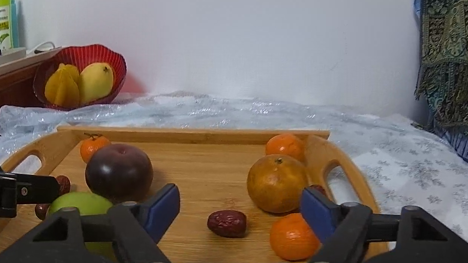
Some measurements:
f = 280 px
Comparing the small tangerine and the dark plum, the more distant object is the dark plum.
The object referred to as the lone date is roughly 3.2cm long.
The distance from the dark plum at x=119, y=172 to the bamboo tray at x=192, y=135 is 13.8cm.
